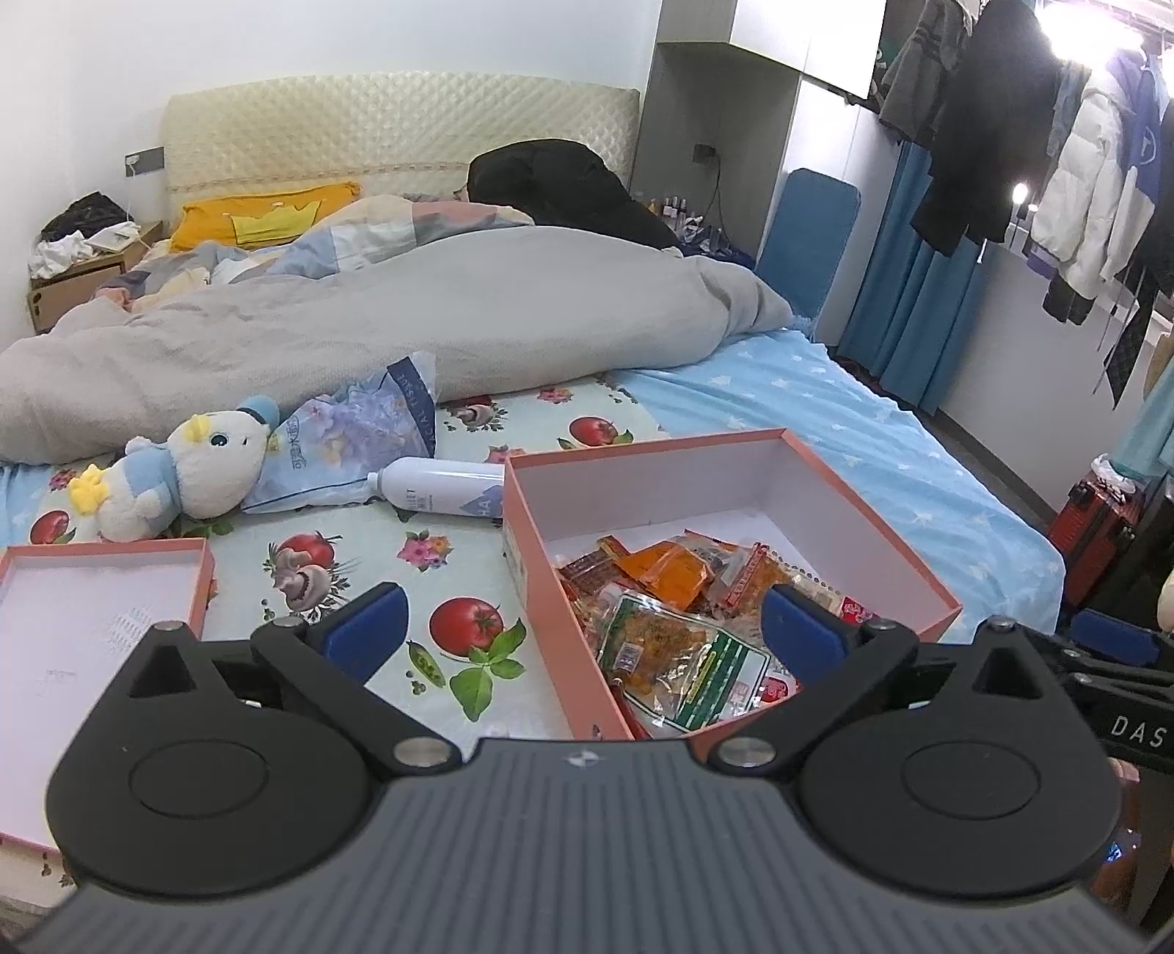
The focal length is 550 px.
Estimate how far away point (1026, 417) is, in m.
1.822
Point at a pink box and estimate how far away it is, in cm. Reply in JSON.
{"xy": [752, 485], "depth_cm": 65.2}
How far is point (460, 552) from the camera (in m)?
0.555
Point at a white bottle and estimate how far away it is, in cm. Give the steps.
Location: (422, 485)
Opposite edges: (433, 512), (437, 459)
Apparent size = √((437 − 433)² + (512 − 459)²) = 53 px
Actual size ≈ 5.7 cm
Depth = focal length × actual size ÷ apparent size = 550 × 5.7 ÷ 53 = 59.2 cm
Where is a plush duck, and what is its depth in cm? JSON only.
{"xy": [205, 468], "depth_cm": 47.4}
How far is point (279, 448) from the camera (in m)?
0.547
